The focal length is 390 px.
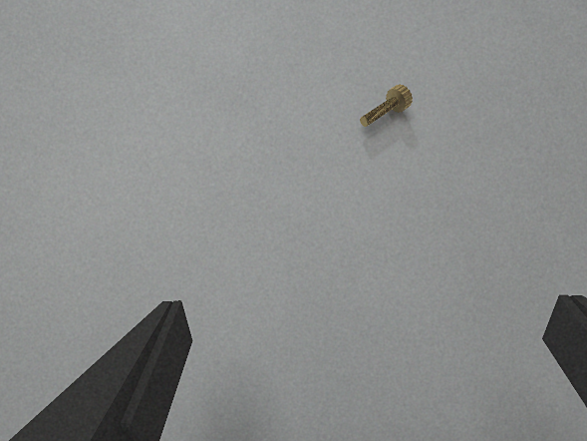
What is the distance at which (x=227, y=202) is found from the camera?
0.156 m

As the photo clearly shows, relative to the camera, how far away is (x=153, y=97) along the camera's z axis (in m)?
0.167

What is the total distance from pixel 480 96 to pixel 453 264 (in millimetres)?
95

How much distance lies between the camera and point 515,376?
15.1 cm

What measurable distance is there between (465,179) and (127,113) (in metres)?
0.154

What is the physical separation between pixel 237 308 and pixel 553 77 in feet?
0.692

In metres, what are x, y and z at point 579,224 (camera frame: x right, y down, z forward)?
(0.133, 0.002, 0.181)

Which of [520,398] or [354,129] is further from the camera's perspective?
[354,129]

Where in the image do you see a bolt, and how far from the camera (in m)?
(394, 103), 0.179 m

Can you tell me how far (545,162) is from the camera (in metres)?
0.191

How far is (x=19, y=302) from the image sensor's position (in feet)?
0.430

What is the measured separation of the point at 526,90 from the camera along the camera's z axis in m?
0.206

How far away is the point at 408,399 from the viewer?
0.141 meters

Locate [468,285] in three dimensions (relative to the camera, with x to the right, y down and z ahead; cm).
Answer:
(7.3, 2.7, 16.1)

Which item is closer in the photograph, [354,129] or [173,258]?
[173,258]

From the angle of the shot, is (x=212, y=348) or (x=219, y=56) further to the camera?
(x=219, y=56)

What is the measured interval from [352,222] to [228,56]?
99 mm

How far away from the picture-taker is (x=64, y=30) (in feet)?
0.564
